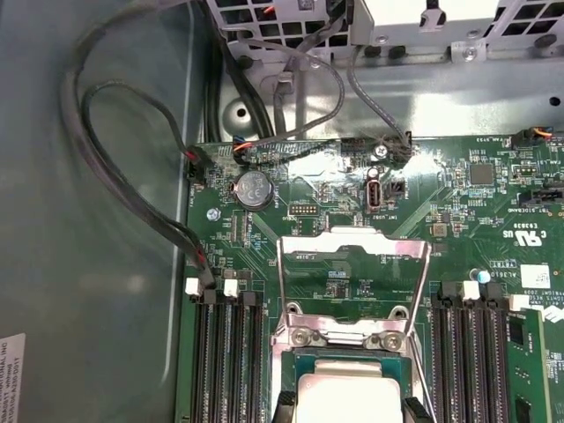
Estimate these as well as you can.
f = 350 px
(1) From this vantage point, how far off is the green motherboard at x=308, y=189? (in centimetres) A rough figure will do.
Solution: 20 centimetres
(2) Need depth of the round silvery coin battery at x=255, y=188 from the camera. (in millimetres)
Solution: 195 millimetres
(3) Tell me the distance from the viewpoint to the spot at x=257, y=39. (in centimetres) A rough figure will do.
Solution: 21 centimetres
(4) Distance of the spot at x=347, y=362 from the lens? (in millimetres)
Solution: 153 millimetres
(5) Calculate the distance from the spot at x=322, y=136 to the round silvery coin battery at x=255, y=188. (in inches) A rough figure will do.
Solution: 2 inches
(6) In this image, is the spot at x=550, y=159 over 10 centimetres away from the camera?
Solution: yes
